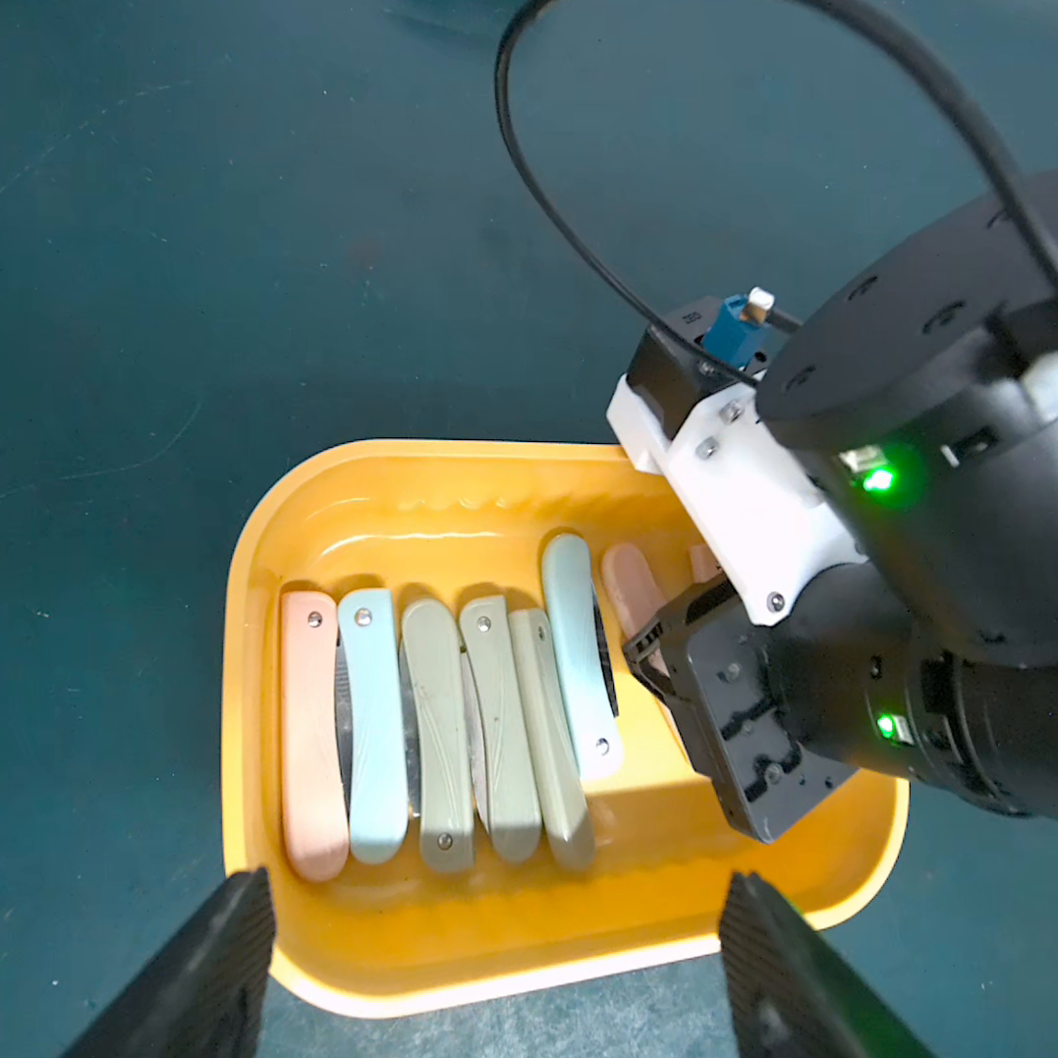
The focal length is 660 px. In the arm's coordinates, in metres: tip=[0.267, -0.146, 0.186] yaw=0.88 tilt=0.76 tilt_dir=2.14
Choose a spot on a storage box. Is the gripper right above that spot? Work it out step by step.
Storage box: pixel (434, 952)
Going straight down, the gripper lands at: (383, 801)
Error right in the image ~ 0.015 m
Error up in the image ~ -0.040 m
Image right, in the arm's axes = (cos(yaw), sin(yaw)) = (cos(0.88), sin(0.88)) = (0.637, 0.771)
Image up, in the arm's axes = (-sin(yaw), cos(yaw)) = (-0.771, 0.637)
Move = error right * image right + error up * image up = 0.015 * (0.637, 0.771) + (-0.040) * (-0.771, 0.637) = (0.040, -0.014) m
Target = tip + move = (0.267, -0.146) + (0.040, -0.014) = (0.307, -0.160) m
Distance to move = sqrt(0.040**2 + (-0.014)**2) = 0.042 m
Lined up (within 0.02 m)? 0.042 >= 0.02, so no
